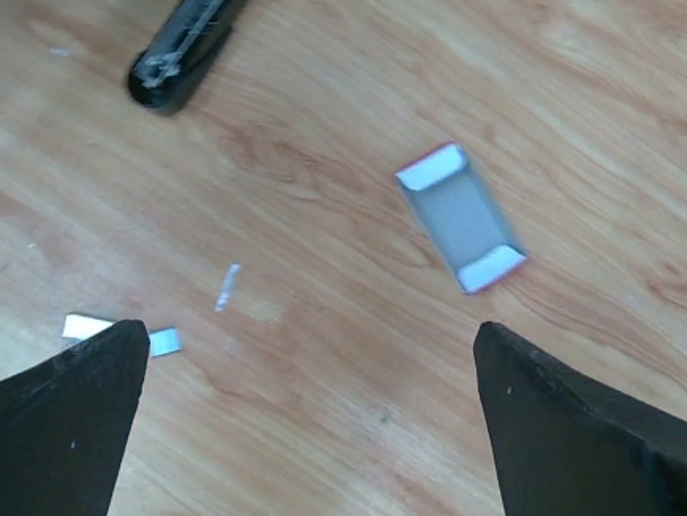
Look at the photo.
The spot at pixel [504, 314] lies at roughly 33.3 cm from the camera.
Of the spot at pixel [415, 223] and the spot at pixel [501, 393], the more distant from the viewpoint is the spot at pixel [415, 223].
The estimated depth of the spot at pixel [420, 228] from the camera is 33.4 cm.
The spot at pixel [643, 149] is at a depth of 34.6 cm.
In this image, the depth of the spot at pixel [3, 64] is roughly 32.7 cm.
